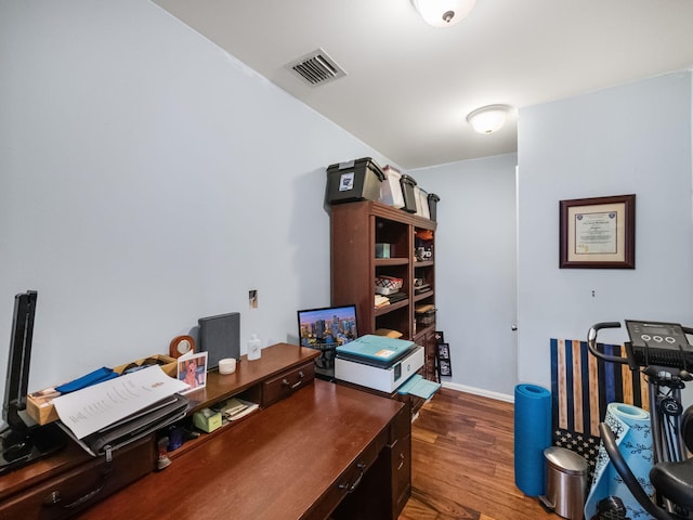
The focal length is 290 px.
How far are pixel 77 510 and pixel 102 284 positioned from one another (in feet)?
2.26

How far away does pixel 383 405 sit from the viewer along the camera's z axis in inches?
52.9

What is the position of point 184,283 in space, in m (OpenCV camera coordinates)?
(-0.76, 0.11, 1.34)

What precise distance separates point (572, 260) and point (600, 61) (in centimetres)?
116

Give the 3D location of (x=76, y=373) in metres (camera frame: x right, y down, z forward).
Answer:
(-0.97, 0.41, 1.03)

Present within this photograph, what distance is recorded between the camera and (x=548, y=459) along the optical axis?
173 centimetres

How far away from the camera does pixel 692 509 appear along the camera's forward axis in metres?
0.80

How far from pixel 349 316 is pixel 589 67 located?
2072mm

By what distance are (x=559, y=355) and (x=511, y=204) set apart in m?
1.60

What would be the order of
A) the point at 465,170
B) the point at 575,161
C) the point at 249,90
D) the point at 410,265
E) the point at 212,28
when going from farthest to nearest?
the point at 465,170, the point at 410,265, the point at 575,161, the point at 249,90, the point at 212,28

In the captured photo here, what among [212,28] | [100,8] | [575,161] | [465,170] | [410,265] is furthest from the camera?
[465,170]

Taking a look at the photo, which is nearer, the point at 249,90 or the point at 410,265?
the point at 249,90

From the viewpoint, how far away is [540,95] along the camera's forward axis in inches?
76.2

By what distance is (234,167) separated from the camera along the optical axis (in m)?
1.55

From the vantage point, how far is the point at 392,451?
4.64ft

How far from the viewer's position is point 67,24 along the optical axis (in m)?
1.01

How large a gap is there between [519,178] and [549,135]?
0.32 metres

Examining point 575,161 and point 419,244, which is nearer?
point 575,161

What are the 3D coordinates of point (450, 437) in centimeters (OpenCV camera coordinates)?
(86, 147, 237)

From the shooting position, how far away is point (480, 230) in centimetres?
312

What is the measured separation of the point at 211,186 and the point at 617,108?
2.51 meters

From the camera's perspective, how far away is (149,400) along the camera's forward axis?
89 centimetres
